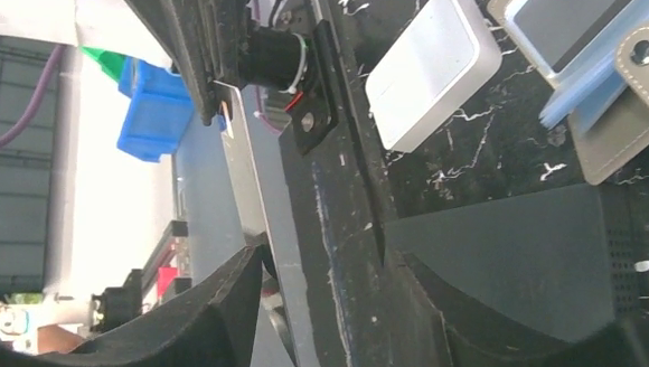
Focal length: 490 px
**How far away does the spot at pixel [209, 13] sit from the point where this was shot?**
around 15.2 centimeters

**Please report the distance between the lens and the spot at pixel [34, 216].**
around 218.1 centimeters

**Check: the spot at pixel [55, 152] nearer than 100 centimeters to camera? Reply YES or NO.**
NO

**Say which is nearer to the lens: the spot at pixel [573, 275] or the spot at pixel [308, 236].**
the spot at pixel [573, 275]

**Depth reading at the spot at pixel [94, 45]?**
around 42.6 centimeters

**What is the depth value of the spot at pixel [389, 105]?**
around 36.4 centimeters

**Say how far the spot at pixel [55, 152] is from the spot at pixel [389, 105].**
around 226.6 centimeters

